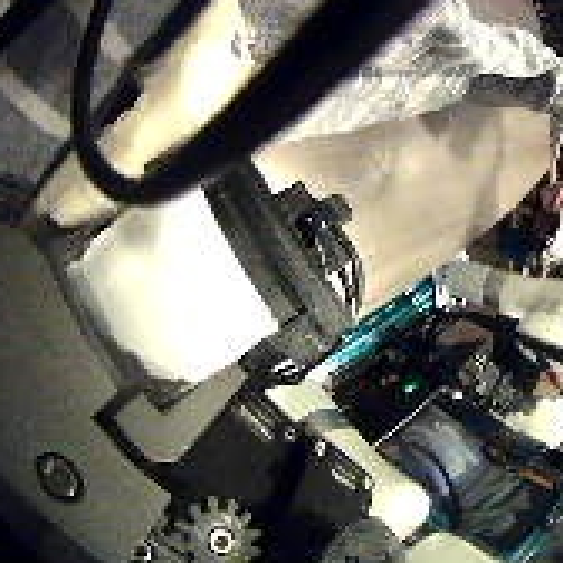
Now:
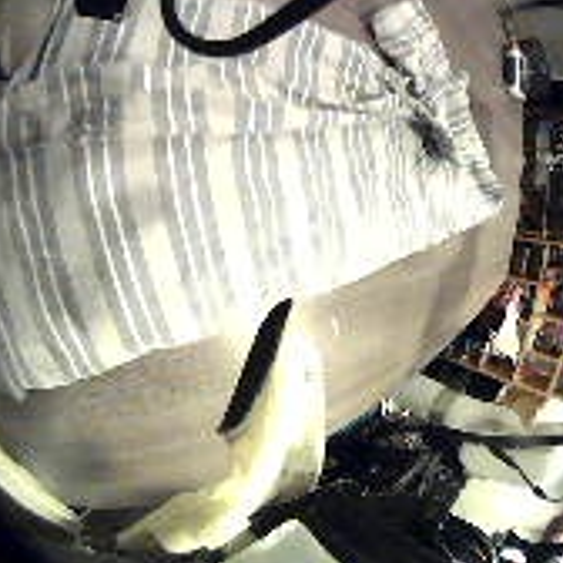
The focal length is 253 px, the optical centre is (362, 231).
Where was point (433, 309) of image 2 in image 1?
[468, 179]
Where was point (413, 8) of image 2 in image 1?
out of view
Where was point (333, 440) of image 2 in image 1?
[390, 334]
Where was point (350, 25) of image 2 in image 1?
out of view
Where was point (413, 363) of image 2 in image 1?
[456, 237]
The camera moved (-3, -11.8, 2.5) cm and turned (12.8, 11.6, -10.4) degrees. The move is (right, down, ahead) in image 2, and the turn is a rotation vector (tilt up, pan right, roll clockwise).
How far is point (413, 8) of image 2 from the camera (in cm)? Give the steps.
Same point in image 1: out of view, so can't triangulate
Depth: about 31.4 cm
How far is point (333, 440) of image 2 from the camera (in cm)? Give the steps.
Same point in image 1: (390, 334)
Lens distortion: too large to triangulate
Depth: about 46.5 cm
